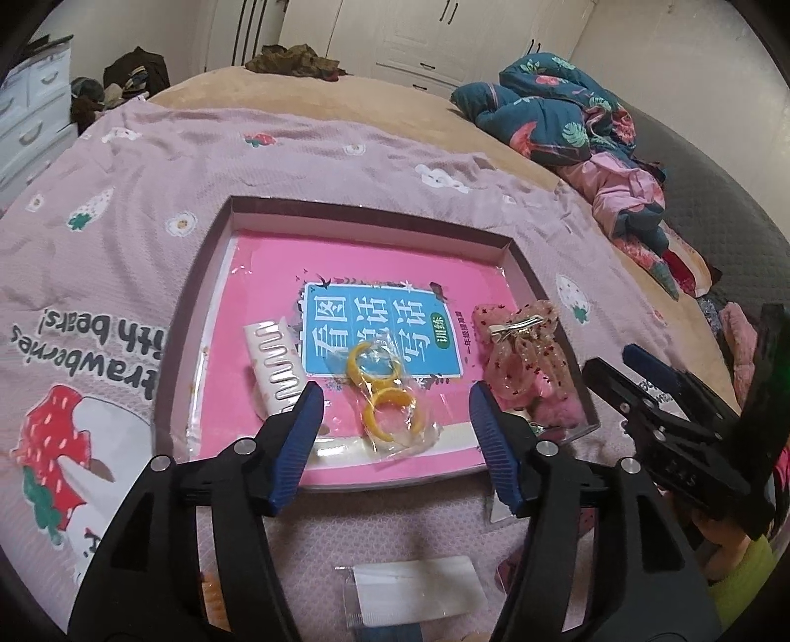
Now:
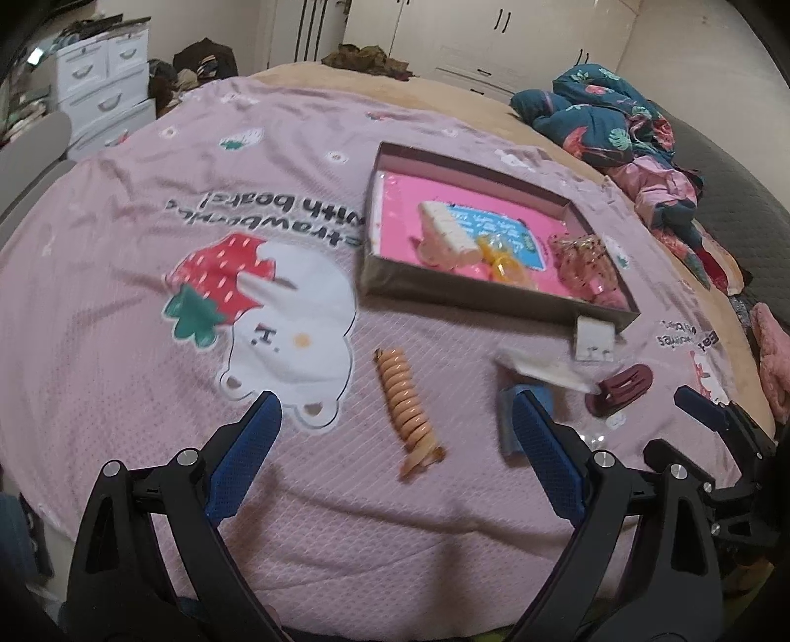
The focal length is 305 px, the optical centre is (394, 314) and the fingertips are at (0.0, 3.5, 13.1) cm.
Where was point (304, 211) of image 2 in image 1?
[120, 341]
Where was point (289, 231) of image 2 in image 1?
[103, 379]
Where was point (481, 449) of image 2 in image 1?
out of view
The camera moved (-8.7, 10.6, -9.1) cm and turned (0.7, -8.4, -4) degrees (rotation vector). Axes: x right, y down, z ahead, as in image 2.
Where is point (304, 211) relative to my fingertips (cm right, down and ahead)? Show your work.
Match in image 1: (120, 341)
Lens distortion: too large to triangulate
Estimated depth: about 26.8 cm
Right of the camera: about -8.5 cm
Down from the camera: about -9.8 cm
Offset = (right, down, depth) - fingertips = (-8.5, -9.8, 26.8) - (0.0, 3.5, 13.1) = (-8.5, -13.3, 13.7) cm
Would the fingertips close on that exact spot? no
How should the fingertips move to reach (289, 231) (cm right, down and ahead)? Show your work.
Match in image 1: (103, 379)
Lens distortion: too large to triangulate
Estimated depth: about 24.9 cm
Right of the camera: about -9.3 cm
Down from the camera: about -7.3 cm
Offset = (right, down, depth) - fingertips = (-9.3, -7.3, 24.9) - (0.0, 3.5, 13.1) = (-9.3, -10.8, 11.8) cm
Would the fingertips close on that exact spot? no
